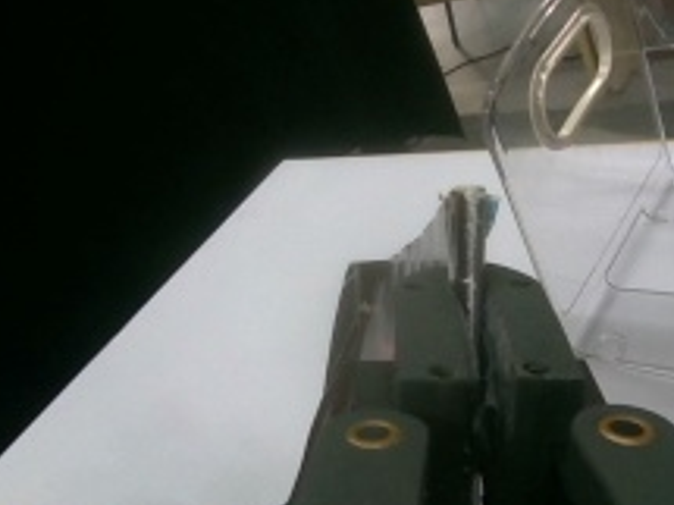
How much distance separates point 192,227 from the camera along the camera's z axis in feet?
5.04

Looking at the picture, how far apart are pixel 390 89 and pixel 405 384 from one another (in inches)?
62.87

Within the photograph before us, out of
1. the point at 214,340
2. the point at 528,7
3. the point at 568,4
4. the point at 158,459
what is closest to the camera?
the point at 568,4

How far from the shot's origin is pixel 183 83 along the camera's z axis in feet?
4.88

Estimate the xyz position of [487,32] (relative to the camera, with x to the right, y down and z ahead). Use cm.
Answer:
(52.2, -75.7, 233.9)

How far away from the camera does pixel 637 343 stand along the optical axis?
0.31m

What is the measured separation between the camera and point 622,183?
34.2 centimetres

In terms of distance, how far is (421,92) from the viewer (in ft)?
5.20

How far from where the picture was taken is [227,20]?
5.039 ft

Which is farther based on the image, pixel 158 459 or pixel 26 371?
pixel 26 371

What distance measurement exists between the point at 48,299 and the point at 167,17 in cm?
61.3

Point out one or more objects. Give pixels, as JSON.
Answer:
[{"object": "book", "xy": [465, 233]}]

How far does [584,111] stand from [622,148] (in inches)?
1.91

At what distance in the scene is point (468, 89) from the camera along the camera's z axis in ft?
6.91

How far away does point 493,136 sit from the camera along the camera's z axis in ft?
0.86

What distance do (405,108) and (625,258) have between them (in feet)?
4.35

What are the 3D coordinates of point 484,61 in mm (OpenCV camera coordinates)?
(483, -624, 2212)

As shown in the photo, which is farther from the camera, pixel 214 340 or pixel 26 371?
pixel 26 371
